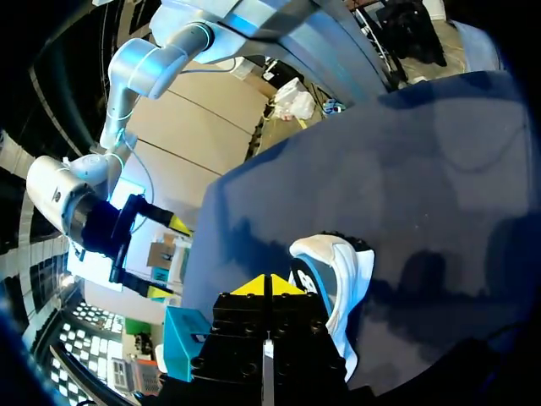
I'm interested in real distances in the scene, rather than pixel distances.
Euclidean distance the point at column 288, row 134 to the point at column 200, row 291	193.5 cm.
the point at column 336, row 114 camera distance	38.2 cm.
the point at column 200, row 291 camera distance	65.4 cm.
z offset the point at column 360, row 231 from the point at column 357, row 255	5.6 cm.
